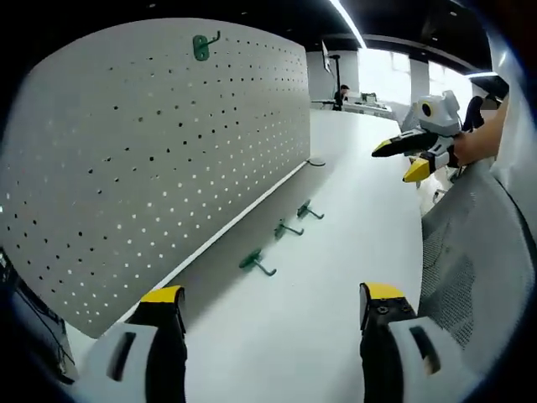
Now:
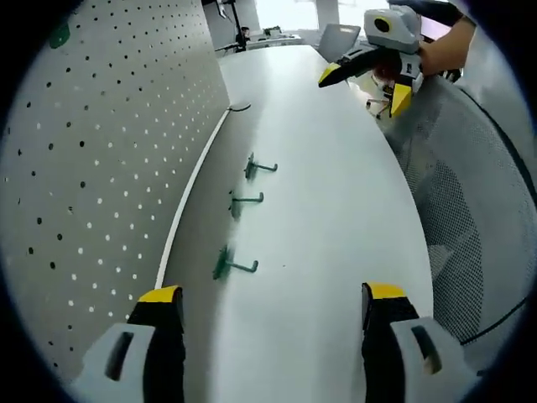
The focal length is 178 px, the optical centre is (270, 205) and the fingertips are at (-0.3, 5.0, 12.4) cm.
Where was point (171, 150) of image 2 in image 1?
[244, 178]
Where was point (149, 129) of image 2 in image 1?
[234, 156]
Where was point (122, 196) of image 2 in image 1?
[195, 191]
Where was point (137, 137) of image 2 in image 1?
[223, 157]
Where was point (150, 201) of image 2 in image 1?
[212, 205]
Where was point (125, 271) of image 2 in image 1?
[168, 239]
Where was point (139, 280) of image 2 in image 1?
[176, 249]
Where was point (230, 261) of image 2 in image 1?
[258, 261]
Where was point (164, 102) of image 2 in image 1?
[252, 140]
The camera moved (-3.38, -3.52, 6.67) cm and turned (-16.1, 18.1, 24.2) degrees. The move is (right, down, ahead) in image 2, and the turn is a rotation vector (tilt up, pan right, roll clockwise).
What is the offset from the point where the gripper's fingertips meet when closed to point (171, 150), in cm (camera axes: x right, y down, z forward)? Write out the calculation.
Same point in image 1: (244, 178)
Lens distortion: too large to triangulate
Estimated depth ≈ 22.0 cm
Right of the camera ≈ -14.3 cm
Down from the camera ≈ -7.9 cm
Offset = (right, down, depth) - fingertips = (-14.3, -7.9, 22.0) - (-0.3, 5.0, 12.4) = (-14.0, -12.9, 9.6) cm
If I closed now, would that point be between the fingertips? no
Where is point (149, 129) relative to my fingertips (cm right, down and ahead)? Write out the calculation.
Same point in image 1: (234, 156)
Lens distortion: too large to triangulate
Estimated depth ≈ 16.9 cm
Right of the camera ≈ -15.1 cm
Down from the camera ≈ -9.4 cm
Offset = (right, down, depth) - fingertips = (-15.1, -9.4, 16.9) - (-0.3, 5.0, 12.4) = (-14.8, -14.4, 4.5) cm
If I closed now, would that point be between the fingertips? no
